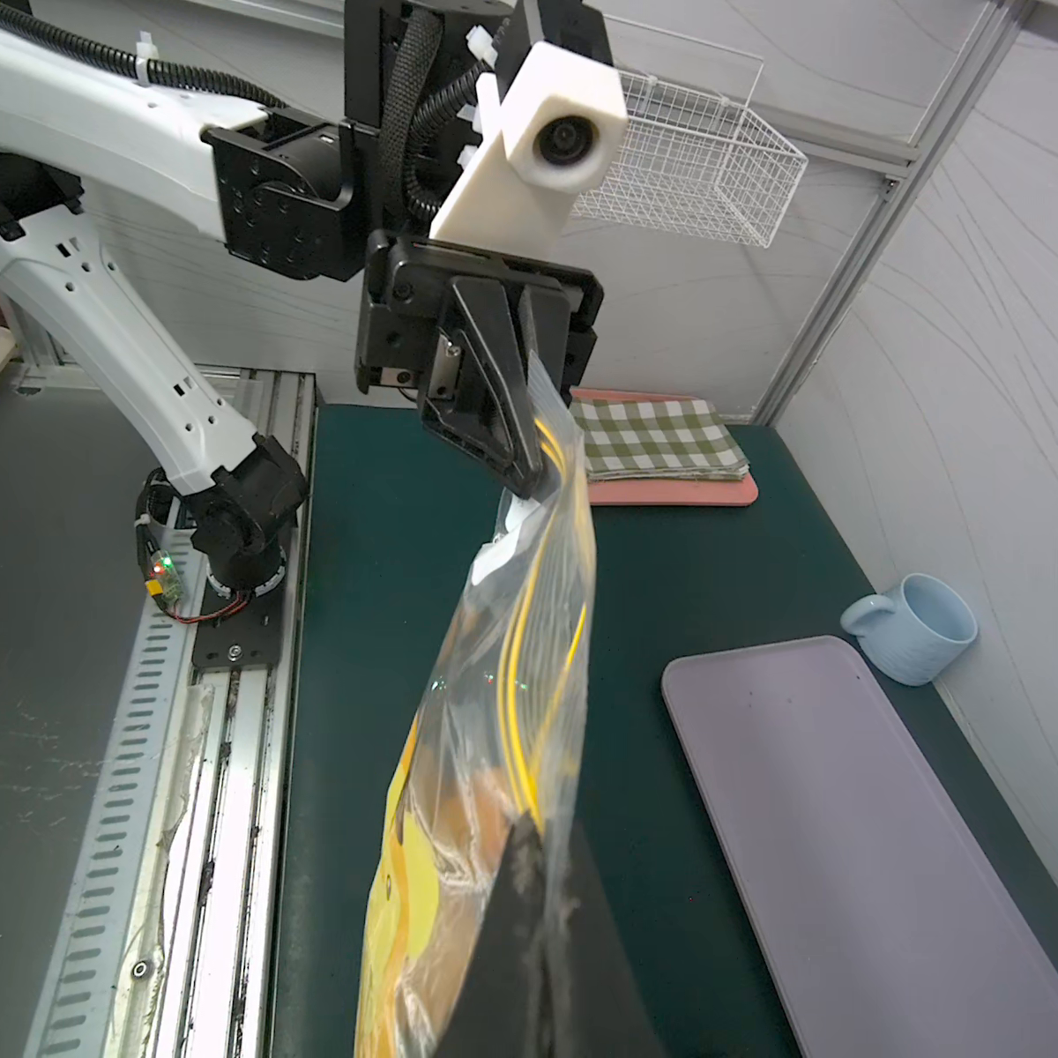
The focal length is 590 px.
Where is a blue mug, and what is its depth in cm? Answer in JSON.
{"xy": [912, 626], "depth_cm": 67.5}
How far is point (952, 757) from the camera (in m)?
0.676
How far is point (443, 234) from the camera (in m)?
0.255
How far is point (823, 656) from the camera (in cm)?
72.2
